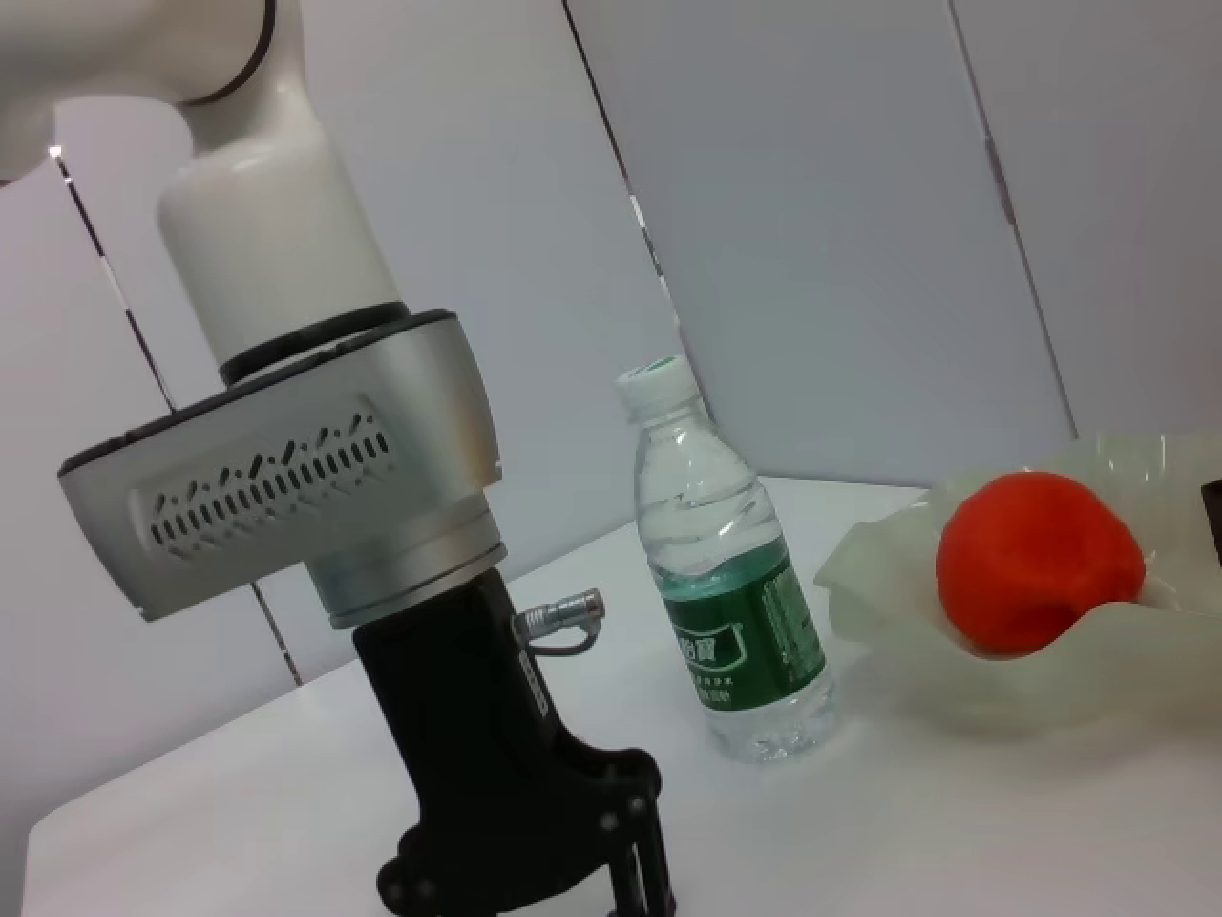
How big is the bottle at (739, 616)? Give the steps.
Real span ≈ 17.6 cm
Endpoints: (653, 364), (786, 754)
Span in pixels = √((786 − 653)² + (754 − 364)²) = 412 px
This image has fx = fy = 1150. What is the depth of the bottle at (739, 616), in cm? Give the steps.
Distance = focal length × real span ÷ span in pixels = 1150 × 17.6 ÷ 412 = 49.1 cm
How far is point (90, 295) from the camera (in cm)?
81.0
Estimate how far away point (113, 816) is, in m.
0.74
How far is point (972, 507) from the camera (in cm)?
52.1
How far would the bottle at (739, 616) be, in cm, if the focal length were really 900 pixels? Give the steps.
Distance = focal length × real span ÷ span in pixels = 900 × 17.6 ÷ 412 = 38.4 cm
